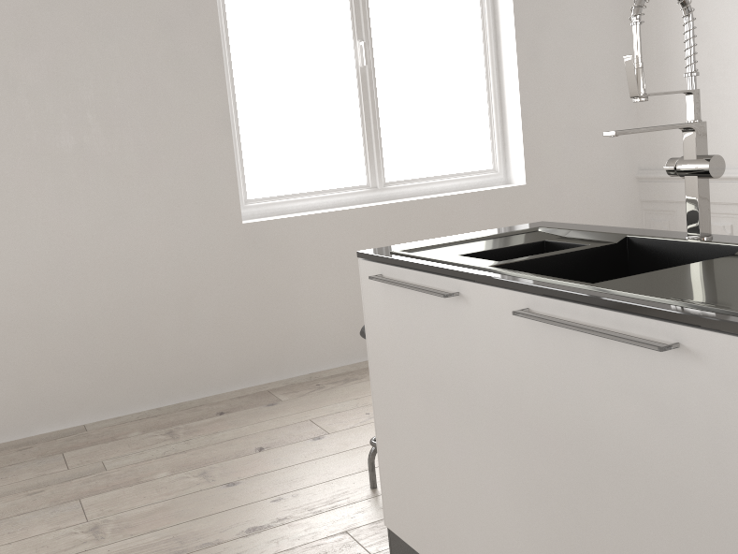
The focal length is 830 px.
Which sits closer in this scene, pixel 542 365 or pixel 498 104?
pixel 542 365

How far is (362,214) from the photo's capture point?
4.41m

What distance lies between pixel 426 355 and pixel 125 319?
7.61ft

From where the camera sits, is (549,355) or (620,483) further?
(549,355)

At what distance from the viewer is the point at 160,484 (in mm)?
3073

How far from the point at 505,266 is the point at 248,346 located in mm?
2526

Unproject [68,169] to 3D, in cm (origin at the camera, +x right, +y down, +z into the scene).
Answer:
(-136, -49, 372)

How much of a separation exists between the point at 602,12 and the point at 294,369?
2835 mm

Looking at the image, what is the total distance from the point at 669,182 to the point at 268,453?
309 cm

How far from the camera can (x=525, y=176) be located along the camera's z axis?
191 inches

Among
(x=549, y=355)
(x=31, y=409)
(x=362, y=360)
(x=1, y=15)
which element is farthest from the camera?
(x=362, y=360)

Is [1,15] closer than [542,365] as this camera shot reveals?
No

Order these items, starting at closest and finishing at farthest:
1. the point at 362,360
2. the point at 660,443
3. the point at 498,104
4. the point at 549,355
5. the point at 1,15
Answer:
the point at 660,443 < the point at 549,355 < the point at 1,15 < the point at 362,360 < the point at 498,104

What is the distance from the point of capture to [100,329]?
3.87 meters

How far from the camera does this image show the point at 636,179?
5.23 metres

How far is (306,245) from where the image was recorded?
14.0 ft

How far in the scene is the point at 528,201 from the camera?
4.88 metres

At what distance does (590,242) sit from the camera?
205 cm

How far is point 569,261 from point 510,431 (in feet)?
1.54

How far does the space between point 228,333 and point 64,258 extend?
87 centimetres

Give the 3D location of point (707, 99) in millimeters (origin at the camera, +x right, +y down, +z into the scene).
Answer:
(1924, -1008, 4685)

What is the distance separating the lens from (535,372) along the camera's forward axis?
160cm

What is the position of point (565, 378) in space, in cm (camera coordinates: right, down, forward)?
(36, 18, 152)
